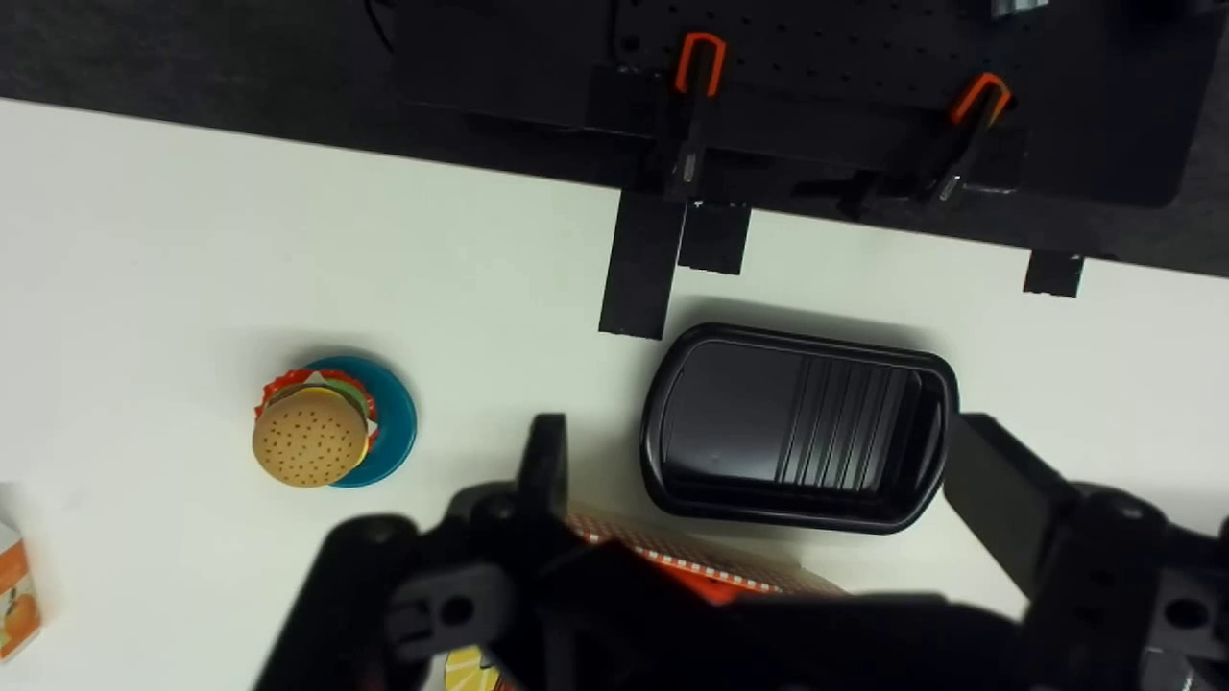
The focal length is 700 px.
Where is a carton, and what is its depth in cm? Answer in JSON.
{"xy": [16, 597], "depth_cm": 49.4}
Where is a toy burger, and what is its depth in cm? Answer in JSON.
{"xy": [309, 437], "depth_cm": 45.1}
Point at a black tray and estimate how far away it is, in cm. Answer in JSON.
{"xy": [729, 413], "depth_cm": 56.1}
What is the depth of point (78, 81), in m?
1.026
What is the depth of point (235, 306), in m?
0.491
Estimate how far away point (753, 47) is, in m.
0.483
